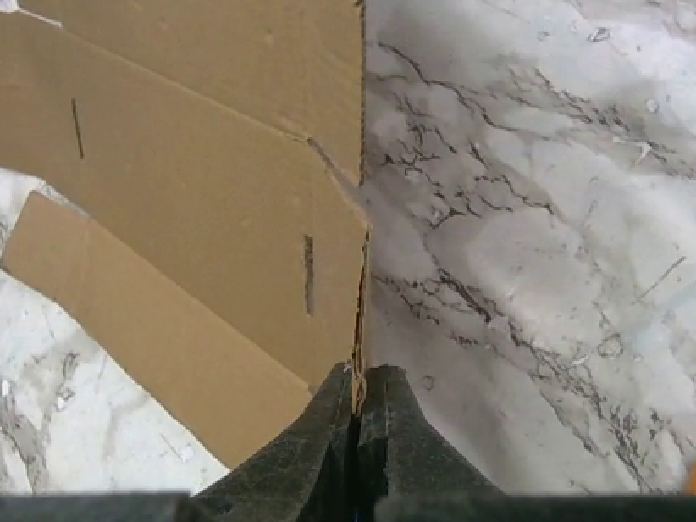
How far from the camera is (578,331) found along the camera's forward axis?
0.25 metres

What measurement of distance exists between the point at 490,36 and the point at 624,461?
193 mm

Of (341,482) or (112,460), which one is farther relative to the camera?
(112,460)

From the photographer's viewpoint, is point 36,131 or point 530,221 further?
point 36,131

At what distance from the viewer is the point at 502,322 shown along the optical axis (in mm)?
262

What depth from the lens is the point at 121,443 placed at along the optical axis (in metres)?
0.31

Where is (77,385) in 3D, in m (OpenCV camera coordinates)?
(-0.132, 0.061, 0.332)

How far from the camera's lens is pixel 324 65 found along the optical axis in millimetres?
171

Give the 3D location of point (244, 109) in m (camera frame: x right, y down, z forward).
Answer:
(-0.032, -0.047, 0.213)

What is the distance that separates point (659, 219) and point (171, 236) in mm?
197

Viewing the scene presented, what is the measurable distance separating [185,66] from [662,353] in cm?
19.7

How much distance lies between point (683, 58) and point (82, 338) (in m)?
0.30

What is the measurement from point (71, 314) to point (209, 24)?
0.629 ft

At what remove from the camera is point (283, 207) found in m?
0.21

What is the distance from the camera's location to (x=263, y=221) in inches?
8.94

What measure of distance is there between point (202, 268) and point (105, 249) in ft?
0.28

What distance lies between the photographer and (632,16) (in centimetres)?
28.1

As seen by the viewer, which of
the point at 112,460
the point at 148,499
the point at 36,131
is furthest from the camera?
the point at 36,131

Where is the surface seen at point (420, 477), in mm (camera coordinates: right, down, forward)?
(9, 27, 82)

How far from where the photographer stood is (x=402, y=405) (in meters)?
0.11

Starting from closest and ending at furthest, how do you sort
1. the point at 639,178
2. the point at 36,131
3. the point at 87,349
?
the point at 639,178 < the point at 87,349 < the point at 36,131

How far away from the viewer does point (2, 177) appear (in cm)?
39.8

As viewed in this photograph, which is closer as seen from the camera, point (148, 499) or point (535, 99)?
point (148, 499)
